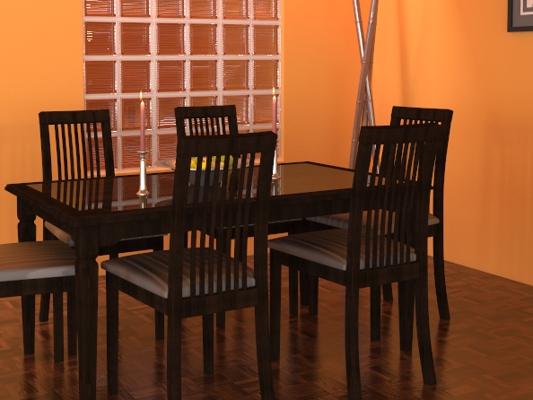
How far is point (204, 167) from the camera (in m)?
2.625
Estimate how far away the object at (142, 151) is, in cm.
246.1
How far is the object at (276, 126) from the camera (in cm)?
278.2
